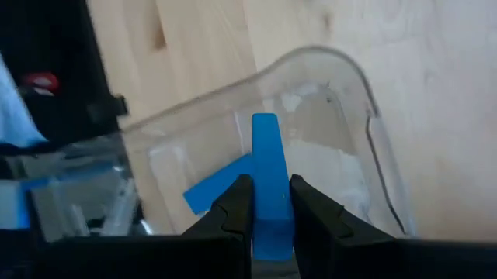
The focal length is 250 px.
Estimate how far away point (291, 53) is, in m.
0.239
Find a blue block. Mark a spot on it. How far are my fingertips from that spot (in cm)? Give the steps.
Where the fingertips would meet: pixel (275, 183), depth ≈ 10.9 cm
Blue block: pixel (273, 224), depth ≈ 8.6 cm
Ahead = object depth − fingertip depth = 8.6 − 10.9 = -2.3 cm
Right of the fingertips ≈ -0.3 cm
Down from the fingertips ≈ 1.0 cm
Straight-line distance = √(ahead² + right² + down²) = √((-2.3)² + (-0.3)² + 1.0²) = 2.5 cm
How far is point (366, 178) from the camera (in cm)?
23.7
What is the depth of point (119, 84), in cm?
30.3
